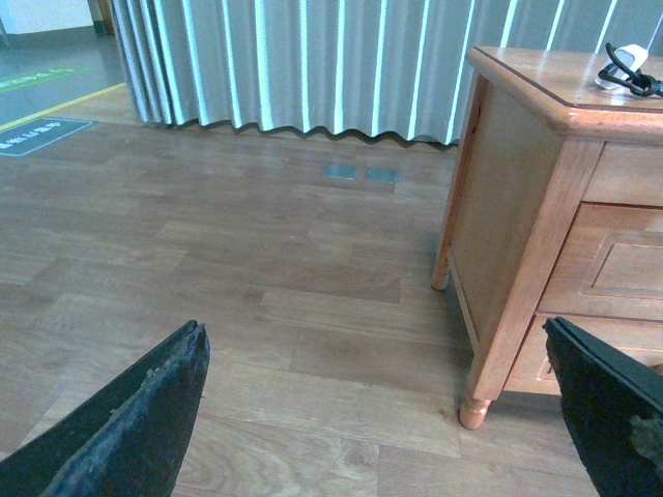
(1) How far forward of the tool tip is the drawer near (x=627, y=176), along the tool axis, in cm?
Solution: 31.1 centimetres
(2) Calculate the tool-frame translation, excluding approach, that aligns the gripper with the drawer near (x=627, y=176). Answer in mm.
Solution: right 284 millimetres, down 69 millimetres
